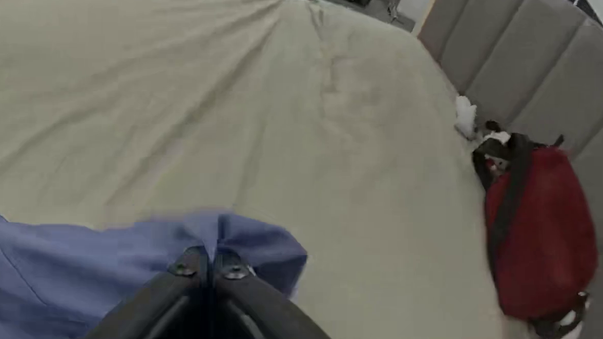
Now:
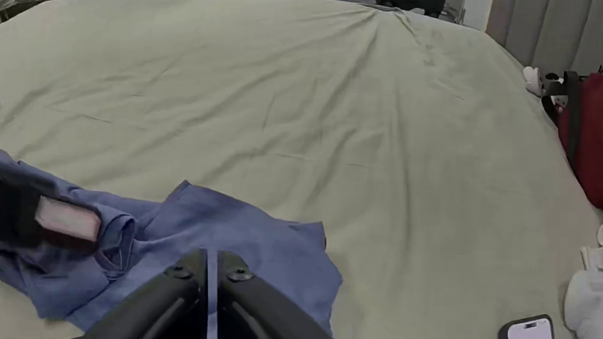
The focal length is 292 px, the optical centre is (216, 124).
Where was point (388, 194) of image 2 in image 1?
out of view
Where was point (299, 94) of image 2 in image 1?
[100, 154]
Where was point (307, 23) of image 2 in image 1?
[177, 16]
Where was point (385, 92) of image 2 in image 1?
[237, 148]
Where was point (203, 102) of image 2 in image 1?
out of view
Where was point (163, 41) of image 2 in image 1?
out of view
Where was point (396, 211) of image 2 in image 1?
out of view
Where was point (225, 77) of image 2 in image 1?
[22, 115]
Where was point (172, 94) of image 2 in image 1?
out of view
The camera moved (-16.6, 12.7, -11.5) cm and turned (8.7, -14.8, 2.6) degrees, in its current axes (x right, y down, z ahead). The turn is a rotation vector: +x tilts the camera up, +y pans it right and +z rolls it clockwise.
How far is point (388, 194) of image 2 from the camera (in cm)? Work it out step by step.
Same point in image 1: out of view, so can't triangulate
Depth by eye ≈ 27.2 cm
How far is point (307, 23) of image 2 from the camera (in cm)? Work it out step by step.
Same point in image 1: (177, 16)
Lens distortion: too large to triangulate
Depth by eye ≈ 67.8 cm
